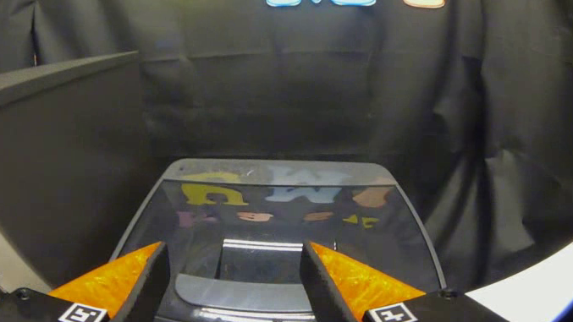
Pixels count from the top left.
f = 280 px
The difference in camera distance, pixel (451, 66) minus pixel (104, 27), is 0.138 meters.
Pixel (324, 156) lies at roughly 0.961 meters from the camera.
Pixel (404, 42) is at a depth of 0.778 meters.
A string stretched from pixel (404, 42) to pixel (324, 156) would measure 0.528 meters.
Comparing how far pixel (259, 190) and pixel (317, 110) are from the camera, the nearer is pixel (259, 190).
Pixel (217, 200) is at a depth of 0.393 meters.
The straight-line distance between pixel (104, 27) and pixel (259, 190) is 0.848 meters.
A straight line from pixel (317, 110) to pixel (217, 200) would be 0.589 meters long.
